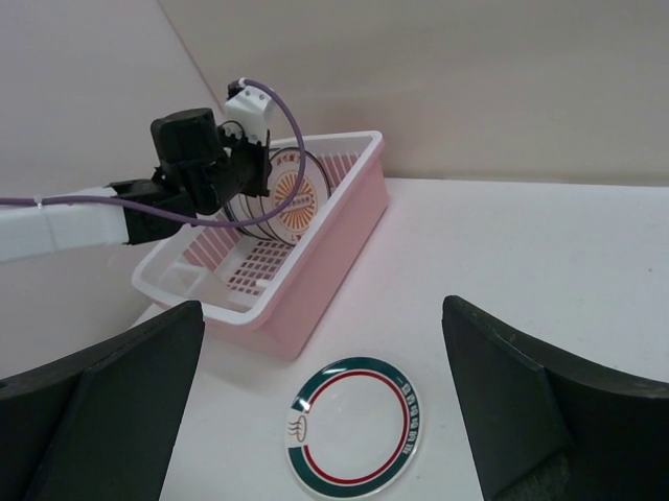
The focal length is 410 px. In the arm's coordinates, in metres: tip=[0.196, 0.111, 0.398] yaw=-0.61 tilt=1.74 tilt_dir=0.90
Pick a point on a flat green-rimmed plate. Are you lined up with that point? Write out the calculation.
Flat green-rimmed plate: pixel (350, 444)
Spot straight below the gripper: below the picture
Gap right in the picture ≈ -0.115 m
Gap up in the picture ≈ 0.135 m
Picture right, in the arm's axes = (cos(yaw), sin(yaw)) = (cos(-0.61), sin(-0.61)) = (0.820, -0.573)
Picture up, in the arm's axes = (-sin(yaw), cos(yaw)) = (0.573, 0.820)
Move = gap right × picture right + gap up × picture up = -0.115 × (0.820, -0.573) + 0.135 × (0.573, 0.820) = (-0.017, 0.177) m
New position = tip + move = (0.196, 0.111) + (-0.017, 0.177) = (0.179, 0.288) m
Length of the move = √((-0.017)² + 0.177²) = 0.178 m
Lined up (within 0.02 m)? 0.178 ≥ 0.02, so no
